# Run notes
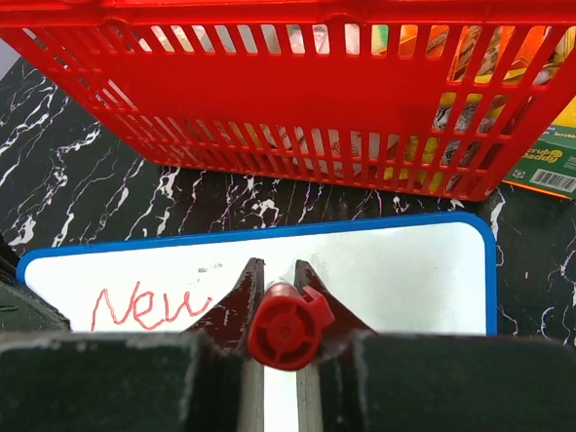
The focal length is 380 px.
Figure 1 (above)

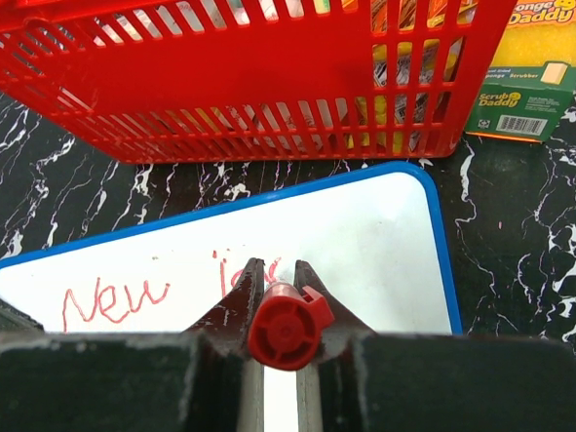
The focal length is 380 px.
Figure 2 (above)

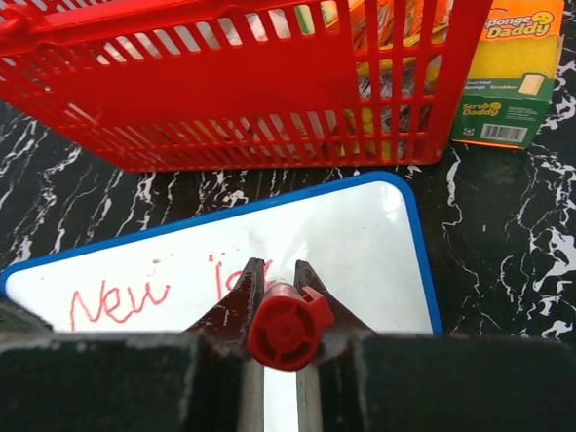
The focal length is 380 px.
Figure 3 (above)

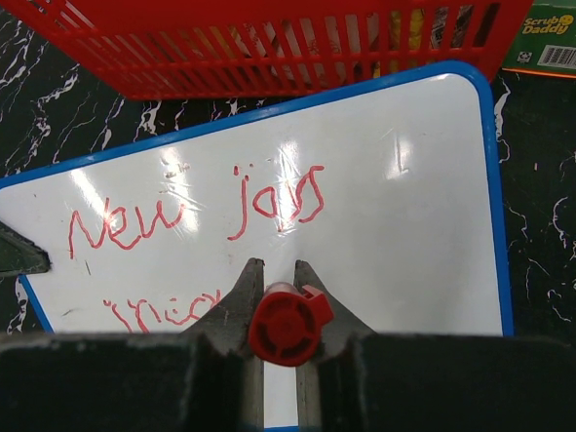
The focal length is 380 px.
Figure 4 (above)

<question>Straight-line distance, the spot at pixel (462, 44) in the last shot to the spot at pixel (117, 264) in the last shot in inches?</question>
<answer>11.0</answer>
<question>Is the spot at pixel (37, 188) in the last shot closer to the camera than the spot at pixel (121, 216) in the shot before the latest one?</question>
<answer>yes</answer>
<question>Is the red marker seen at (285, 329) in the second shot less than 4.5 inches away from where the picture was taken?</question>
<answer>yes</answer>
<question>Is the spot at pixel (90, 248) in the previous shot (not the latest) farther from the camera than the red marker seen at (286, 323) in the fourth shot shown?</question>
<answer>yes</answer>
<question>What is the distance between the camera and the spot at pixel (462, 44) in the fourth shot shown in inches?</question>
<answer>10.7</answer>
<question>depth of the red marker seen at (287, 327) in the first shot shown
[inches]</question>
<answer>2.9</answer>
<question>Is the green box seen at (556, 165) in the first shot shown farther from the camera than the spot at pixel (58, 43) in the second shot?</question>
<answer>yes</answer>
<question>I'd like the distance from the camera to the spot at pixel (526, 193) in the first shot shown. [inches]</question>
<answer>14.3</answer>
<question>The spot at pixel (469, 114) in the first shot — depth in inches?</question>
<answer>10.5</answer>
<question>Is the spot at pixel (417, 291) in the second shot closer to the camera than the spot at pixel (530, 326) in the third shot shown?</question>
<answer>yes</answer>
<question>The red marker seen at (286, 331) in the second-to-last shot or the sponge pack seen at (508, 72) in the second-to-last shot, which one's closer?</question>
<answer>red marker</answer>
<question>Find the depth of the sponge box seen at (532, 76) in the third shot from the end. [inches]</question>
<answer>11.7</answer>
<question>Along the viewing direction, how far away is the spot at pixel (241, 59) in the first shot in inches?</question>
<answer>10.0</answer>
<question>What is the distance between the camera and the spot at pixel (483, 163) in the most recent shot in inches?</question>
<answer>7.4</answer>
